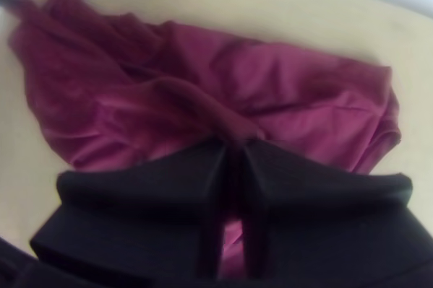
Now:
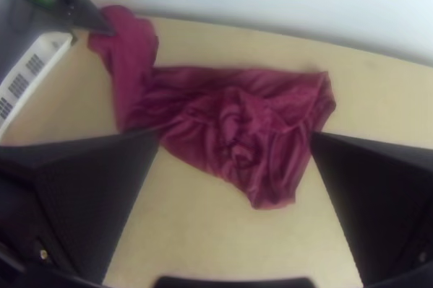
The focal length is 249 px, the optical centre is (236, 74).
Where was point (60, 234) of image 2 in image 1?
on the gripper
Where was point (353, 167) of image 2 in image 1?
on the gripper
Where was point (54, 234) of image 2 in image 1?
on the gripper
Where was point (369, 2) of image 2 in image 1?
out of view
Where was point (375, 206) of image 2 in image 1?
on the gripper
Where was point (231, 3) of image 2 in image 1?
out of view
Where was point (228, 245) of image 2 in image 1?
out of view
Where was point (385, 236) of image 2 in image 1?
on the gripper
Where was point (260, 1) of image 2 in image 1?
out of view
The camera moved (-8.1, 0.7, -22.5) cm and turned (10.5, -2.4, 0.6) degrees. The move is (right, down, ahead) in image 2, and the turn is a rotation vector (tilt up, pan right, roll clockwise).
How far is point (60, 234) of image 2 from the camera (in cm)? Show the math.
Match in image 1: it moves with the camera, so can't triangulate
Depth ≈ 4.2 cm
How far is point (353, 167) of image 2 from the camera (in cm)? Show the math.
Match in image 1: it moves with the camera, so can't triangulate
Depth ≈ 7.3 cm
